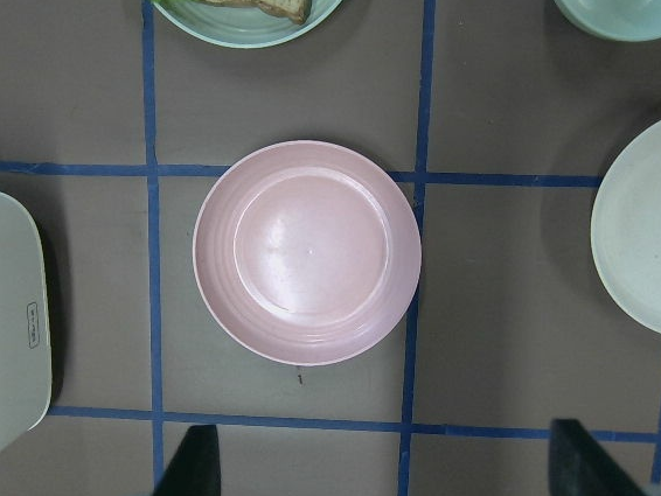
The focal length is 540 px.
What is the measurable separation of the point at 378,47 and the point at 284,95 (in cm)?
9.2

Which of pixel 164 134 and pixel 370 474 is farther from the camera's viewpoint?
pixel 370 474

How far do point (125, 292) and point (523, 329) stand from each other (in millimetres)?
376

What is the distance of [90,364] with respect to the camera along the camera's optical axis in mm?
531

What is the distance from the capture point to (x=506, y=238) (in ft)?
1.601

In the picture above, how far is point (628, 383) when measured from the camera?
50.4 centimetres

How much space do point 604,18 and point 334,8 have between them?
22.2 cm

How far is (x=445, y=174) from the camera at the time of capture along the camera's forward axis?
48.2 centimetres

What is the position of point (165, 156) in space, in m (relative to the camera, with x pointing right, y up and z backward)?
(-0.150, 0.083, -0.493)

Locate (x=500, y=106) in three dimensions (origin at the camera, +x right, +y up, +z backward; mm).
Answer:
(148, 123, -468)

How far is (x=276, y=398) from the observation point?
530mm

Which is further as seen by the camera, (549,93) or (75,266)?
(75,266)

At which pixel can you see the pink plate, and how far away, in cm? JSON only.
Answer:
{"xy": [305, 251], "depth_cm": 49.9}

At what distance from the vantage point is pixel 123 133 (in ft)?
1.609

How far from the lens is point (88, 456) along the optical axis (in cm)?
54.9

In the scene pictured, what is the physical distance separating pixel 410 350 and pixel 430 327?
3.0 cm

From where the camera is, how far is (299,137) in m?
0.485

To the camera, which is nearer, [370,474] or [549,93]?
[549,93]
